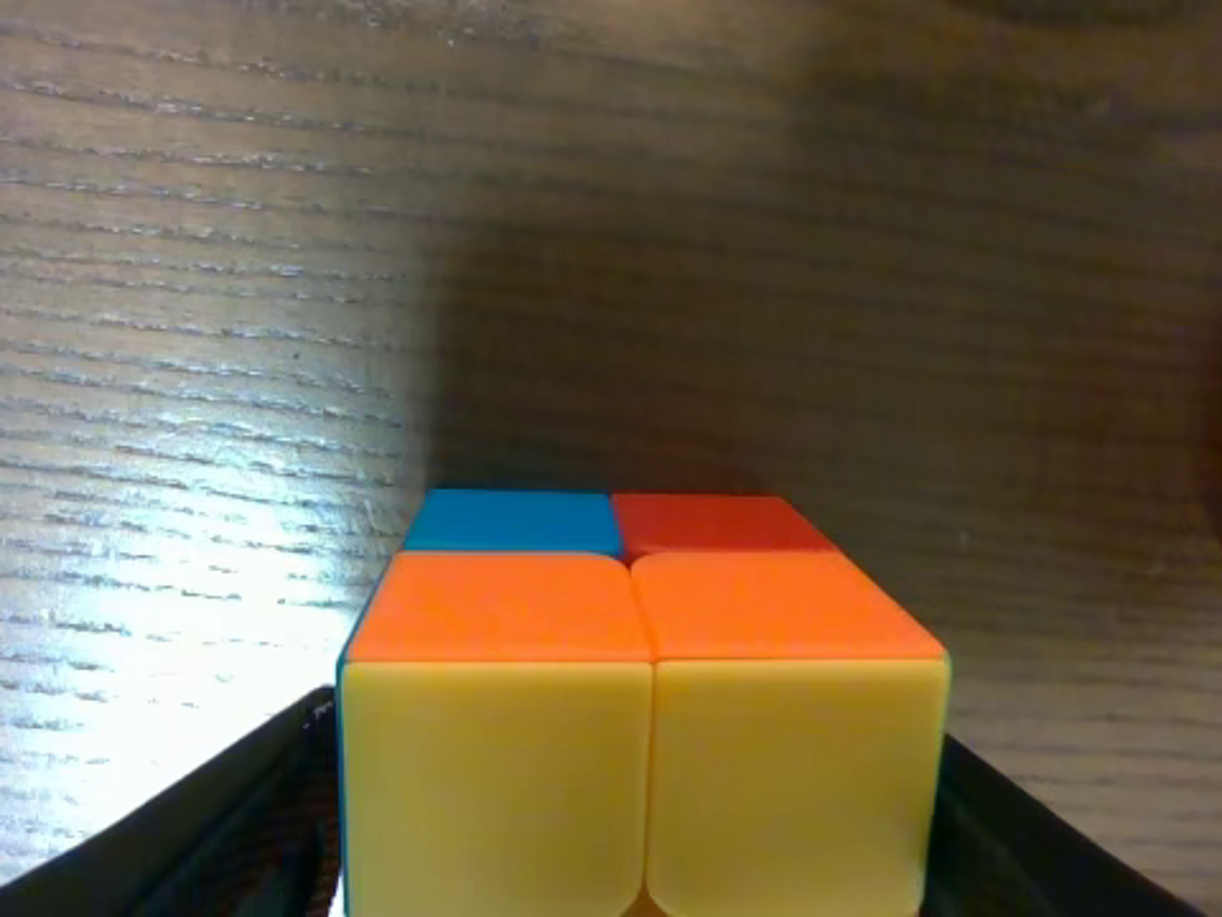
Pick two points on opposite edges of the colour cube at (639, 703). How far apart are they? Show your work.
Actual size ≈ 4.8 cm
Opposite edges: (339, 703), (943, 703)
Size in the image = 943 - 339 = 604 px
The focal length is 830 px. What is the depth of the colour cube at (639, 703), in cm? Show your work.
Depth = focal length · actual size / size in the image = 830 · 4.8 / 604 = 6.6 cm
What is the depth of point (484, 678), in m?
0.063
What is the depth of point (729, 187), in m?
0.105
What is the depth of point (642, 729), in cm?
6.5
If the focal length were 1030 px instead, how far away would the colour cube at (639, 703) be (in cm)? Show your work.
Depth = focal length · actual size / size in the image = 1030 · 4.8 / 604 = 8.2 cm
